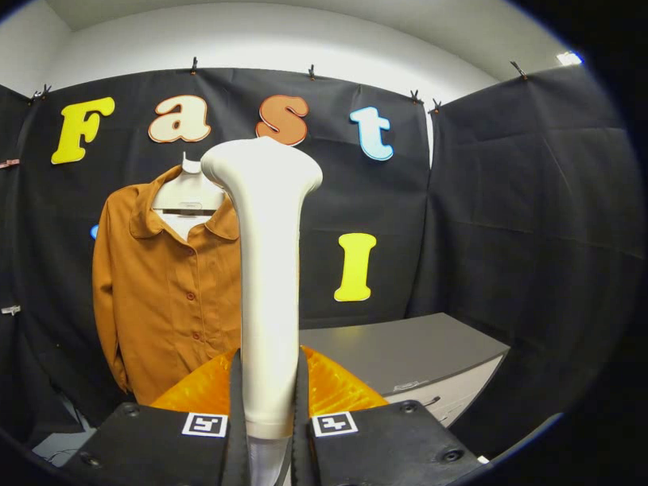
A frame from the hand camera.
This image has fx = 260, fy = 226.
depth of the grey bench at column 401, row 351 ... 53.6 centimeters.
the orange-brown button shirt at column 163, row 292 vs pixel column 398, row 316 nearer ... The orange-brown button shirt at column 163, row 292.
range to the white garment steamer at column 266, row 276 ... 11.9 centimeters.
Distance (the orange-brown button shirt at column 163, row 292, the white garment steamer at column 266, row 276) ... 42.2 centimeters.
depth reading for pixel column 440, row 274 ... 107.5 centimeters.
camera-nearest of pixel column 379, row 236 and pixel column 145, row 264 ... Pixel column 145, row 264.
